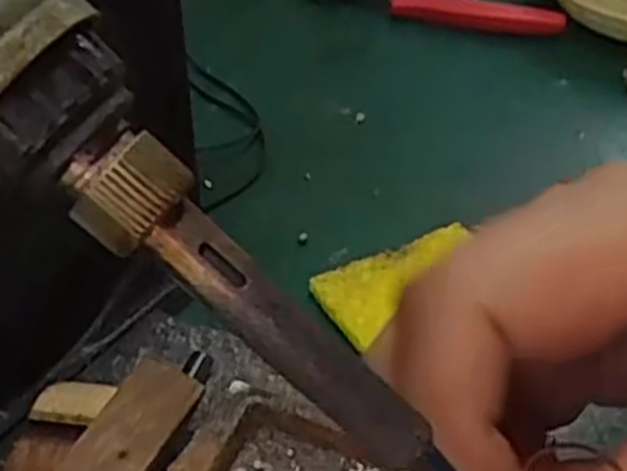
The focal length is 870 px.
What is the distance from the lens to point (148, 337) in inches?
9.40

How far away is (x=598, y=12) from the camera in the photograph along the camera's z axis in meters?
0.369

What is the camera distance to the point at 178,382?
208mm

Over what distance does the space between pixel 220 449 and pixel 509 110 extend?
0.683ft

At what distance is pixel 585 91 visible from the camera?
352mm

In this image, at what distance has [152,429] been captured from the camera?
20.1 centimetres

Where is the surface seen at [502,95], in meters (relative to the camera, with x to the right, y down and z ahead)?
(0.078, -0.058, 0.359)

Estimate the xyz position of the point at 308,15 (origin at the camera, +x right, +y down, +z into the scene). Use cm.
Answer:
(-0.2, -9.8, 40.0)

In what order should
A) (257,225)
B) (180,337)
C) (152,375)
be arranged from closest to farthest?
(152,375), (180,337), (257,225)

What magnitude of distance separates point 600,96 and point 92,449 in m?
0.247

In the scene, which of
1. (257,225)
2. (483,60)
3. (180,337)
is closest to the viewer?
(180,337)

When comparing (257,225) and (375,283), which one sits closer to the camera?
(375,283)

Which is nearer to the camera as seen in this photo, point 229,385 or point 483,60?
point 229,385

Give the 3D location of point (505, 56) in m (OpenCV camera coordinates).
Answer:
(0.082, -0.076, 0.371)

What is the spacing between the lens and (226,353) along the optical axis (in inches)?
9.25

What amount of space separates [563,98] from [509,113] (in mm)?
23

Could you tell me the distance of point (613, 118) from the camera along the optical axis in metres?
0.343

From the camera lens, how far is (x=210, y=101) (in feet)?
1.132

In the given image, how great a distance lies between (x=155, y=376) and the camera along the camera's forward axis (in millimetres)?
209

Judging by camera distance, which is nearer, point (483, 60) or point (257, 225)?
point (257, 225)

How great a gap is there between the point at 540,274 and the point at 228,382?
11.5 centimetres

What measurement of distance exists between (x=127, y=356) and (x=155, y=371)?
0.026 m
